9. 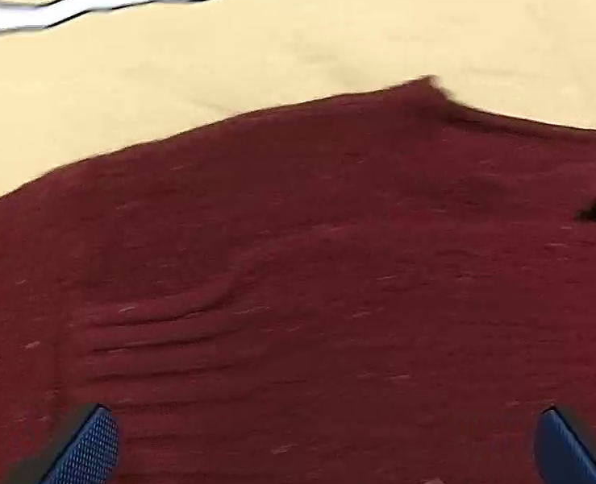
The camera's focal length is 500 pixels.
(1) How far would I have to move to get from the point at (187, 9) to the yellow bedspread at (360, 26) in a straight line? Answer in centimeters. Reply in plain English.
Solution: Looks like 10.2 centimeters.
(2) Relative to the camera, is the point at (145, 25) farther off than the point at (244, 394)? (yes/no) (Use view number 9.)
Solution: Yes.
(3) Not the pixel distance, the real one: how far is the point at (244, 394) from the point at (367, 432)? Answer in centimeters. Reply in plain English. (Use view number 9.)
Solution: I get 4.3 centimeters.
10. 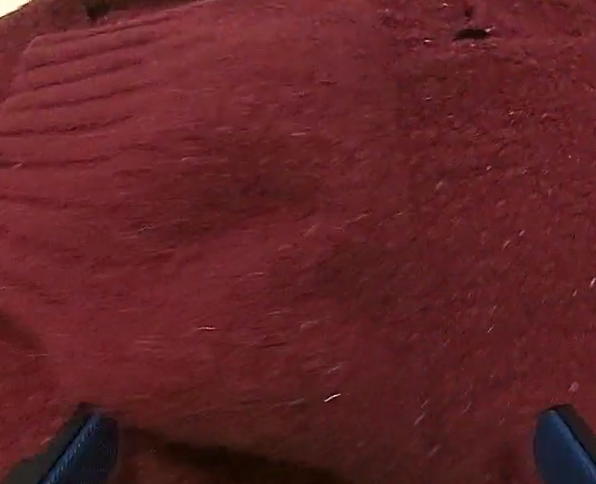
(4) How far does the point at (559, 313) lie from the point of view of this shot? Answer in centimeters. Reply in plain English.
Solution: 12.7 centimeters, roughly.
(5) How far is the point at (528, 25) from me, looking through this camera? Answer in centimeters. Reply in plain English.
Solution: Its depth is about 16.0 centimeters.
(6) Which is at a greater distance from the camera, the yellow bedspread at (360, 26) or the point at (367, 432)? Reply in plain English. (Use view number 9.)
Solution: The yellow bedspread at (360, 26) is the more distant one.
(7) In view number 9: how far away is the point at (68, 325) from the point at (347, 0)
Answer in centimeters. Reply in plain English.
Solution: Around 24.0 centimeters.
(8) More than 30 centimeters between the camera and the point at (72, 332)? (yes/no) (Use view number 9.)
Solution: No.
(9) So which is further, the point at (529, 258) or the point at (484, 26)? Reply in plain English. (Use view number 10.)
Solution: The more distant is the point at (484, 26).
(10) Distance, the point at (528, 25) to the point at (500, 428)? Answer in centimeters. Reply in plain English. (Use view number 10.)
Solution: Best guess: 14.2 centimeters.
